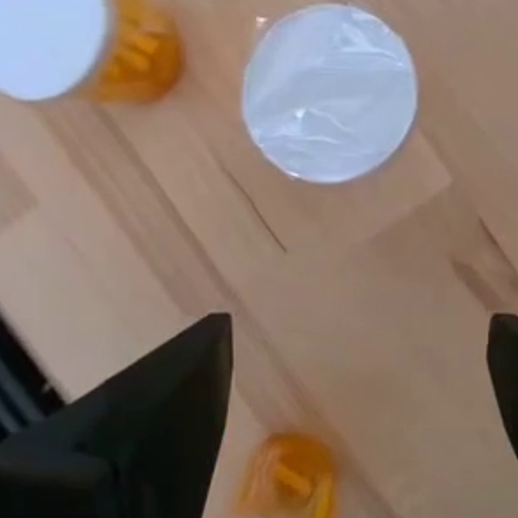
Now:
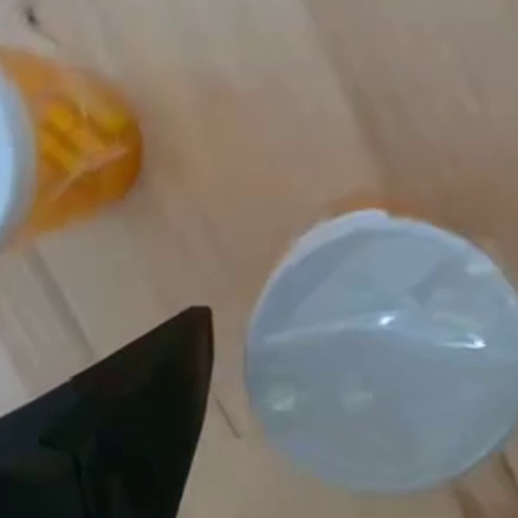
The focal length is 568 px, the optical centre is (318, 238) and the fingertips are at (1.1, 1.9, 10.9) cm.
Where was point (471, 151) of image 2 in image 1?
out of view
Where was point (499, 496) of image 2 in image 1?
[492, 265]
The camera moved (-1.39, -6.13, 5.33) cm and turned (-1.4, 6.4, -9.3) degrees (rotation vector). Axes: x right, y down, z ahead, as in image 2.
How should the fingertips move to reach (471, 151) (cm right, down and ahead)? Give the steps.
Same point in image 1: out of view, so can't triangulate
Depth by eye ≈ 14.5 cm
Right of the camera = (x - centre x) * depth / focal length = (471 - 318) * 14.5 / 568 = 3.9 cm
Down from the camera = (y - centre y) * depth / focal length = (151 - 238) * 14.5 / 568 = -2.2 cm
Offset = (right, down, depth) - fingertips = (3.9, -2.2, 14.5) - (1.1, 1.9, 10.9) = (2.8, -4.1, 3.6) cm
Would the fingertips close on that exact spot? no
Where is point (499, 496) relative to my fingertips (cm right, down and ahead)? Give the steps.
Same point in image 1: (492, 265)
Lens distortion: small
Without the rotation = (492, 265) rotated by (1.4, -6.4, 9.3) degrees = (419, 273)
Disparity in y = 273 - 496 = -223 px
Pixels from centre = 273 - 238 = 35 px
Depth = (focal length * move down - pixels from centre * move ahead) / disparity = (568 * (-6.13) - 35 * 5.33) / (-223) = (-3481.84 - 186.55) / (-223) = -3668.39 / (-223) = 16.5 cm
Right of the camera = (x - centre x) * depth / focal length = (499 - 318) * 16.5 / 568 = 5.3 cm
Down from the camera = (y - centre y) * depth / focal length = (496 - 238) * 16.5 / 568 = 7.5 cm
Offset = (right, down, depth) - fingertips = (5.3, 7.5, 16.5) - (1.1, 1.9, 10.9) = (4.2, 5.6, 5.6) cm
Would the fingertips close on that exact spot? no
